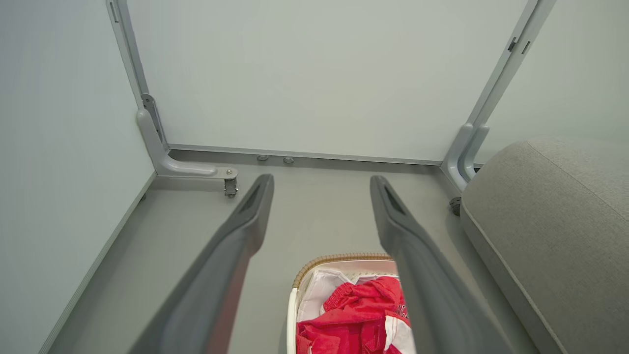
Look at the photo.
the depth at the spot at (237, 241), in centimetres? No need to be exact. about 8 cm
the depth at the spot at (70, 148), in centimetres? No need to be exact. about 38 cm
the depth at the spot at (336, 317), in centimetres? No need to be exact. about 39 cm
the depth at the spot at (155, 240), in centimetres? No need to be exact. about 61 cm
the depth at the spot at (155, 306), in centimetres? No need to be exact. about 49 cm
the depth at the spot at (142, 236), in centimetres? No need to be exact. about 61 cm
